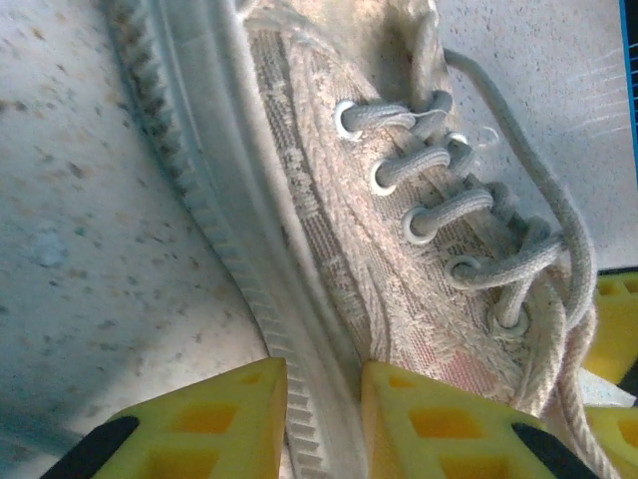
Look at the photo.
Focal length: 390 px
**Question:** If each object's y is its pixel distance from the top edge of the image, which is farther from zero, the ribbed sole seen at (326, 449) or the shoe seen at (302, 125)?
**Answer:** the ribbed sole

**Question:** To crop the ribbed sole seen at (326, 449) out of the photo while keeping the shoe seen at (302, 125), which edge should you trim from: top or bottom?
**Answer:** bottom

